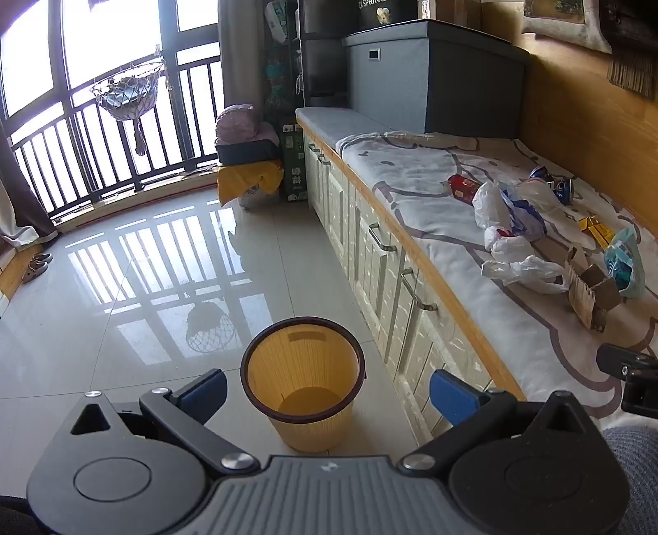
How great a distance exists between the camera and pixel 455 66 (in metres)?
0.57

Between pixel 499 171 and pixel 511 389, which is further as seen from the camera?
pixel 499 171

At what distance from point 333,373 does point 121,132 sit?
213.0 cm

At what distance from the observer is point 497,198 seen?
33.9 centimetres

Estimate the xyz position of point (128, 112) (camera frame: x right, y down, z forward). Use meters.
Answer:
(-0.945, -0.885, 1.011)

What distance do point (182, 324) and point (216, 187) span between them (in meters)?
1.26

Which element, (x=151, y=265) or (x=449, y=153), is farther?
(x=151, y=265)

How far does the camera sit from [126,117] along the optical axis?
1.03 m

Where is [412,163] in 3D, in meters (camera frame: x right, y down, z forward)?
(0.178, -0.291, 0.589)

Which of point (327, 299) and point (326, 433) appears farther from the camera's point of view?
point (327, 299)

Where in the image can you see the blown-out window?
(37, 62)

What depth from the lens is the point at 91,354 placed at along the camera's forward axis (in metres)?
0.94

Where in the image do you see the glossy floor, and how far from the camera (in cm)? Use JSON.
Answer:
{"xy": [165, 264], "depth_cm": 133.3}

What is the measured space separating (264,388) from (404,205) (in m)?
0.51

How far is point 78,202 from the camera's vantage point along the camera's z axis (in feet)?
5.77

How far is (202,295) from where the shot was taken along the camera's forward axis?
1161 mm

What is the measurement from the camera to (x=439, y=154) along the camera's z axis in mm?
640

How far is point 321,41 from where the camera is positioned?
1020mm

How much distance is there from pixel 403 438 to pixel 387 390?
0.496ft
